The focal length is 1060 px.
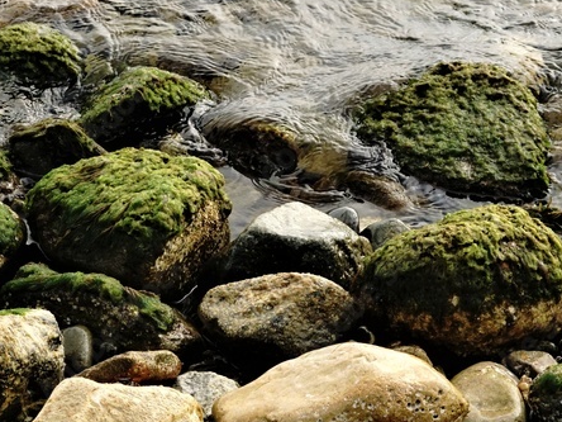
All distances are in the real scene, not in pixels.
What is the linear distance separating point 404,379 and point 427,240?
1141 mm

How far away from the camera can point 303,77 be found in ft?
27.9

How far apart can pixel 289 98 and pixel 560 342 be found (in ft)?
11.0

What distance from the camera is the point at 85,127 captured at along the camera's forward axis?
718 centimetres

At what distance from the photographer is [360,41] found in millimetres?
9176

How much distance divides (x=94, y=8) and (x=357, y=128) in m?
3.03

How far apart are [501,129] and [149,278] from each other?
118 inches

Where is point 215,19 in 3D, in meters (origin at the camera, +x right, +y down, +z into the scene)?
(-0.58, -1.68, 9.45)

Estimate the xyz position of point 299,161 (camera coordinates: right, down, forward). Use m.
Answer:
(0.12, -0.34, 7.34)

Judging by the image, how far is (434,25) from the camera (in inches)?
371

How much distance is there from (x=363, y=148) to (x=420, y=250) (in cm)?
220

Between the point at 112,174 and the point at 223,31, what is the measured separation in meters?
3.42

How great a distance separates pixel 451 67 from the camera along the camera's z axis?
318 inches

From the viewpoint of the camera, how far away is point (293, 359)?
4950 mm

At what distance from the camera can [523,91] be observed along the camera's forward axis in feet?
25.8

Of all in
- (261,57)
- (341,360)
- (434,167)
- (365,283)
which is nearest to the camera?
(341,360)

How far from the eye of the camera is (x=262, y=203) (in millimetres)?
6907

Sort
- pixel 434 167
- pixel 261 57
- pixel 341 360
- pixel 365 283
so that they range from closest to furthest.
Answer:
pixel 341 360, pixel 365 283, pixel 434 167, pixel 261 57

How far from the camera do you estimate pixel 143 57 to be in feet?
28.3

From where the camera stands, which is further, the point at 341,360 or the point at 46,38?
the point at 46,38

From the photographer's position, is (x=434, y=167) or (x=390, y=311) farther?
(x=434, y=167)

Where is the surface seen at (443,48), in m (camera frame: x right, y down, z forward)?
(1.33, -1.32, 8.85)

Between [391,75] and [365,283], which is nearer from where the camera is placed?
[365,283]
